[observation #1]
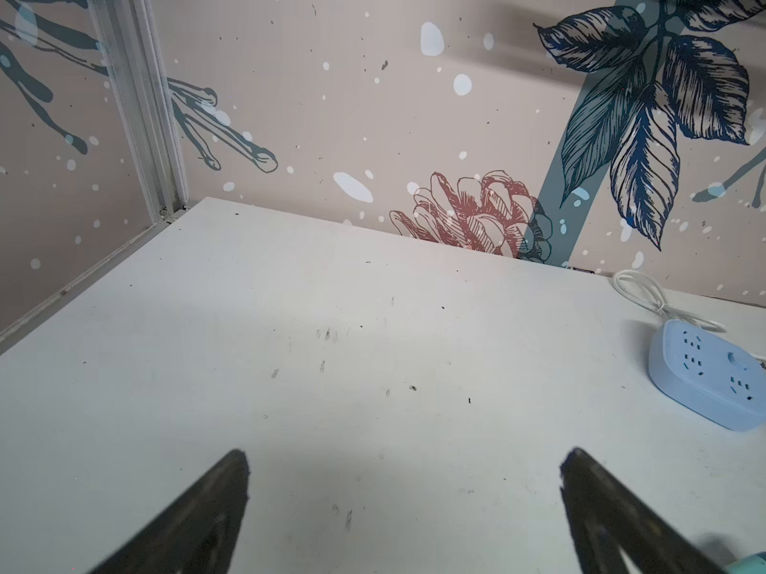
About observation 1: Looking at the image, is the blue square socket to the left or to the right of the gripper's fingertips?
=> Right
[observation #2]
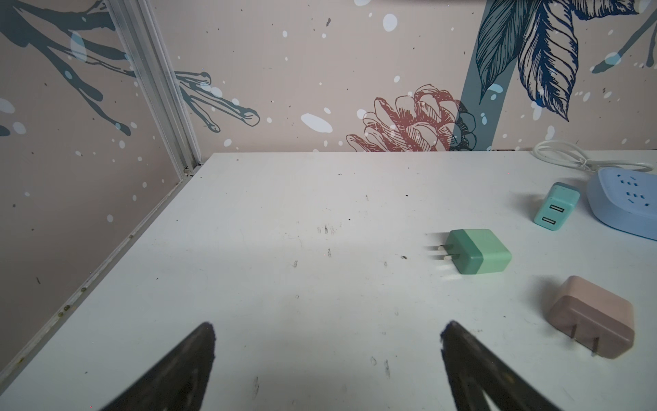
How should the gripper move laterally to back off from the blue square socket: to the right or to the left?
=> Left
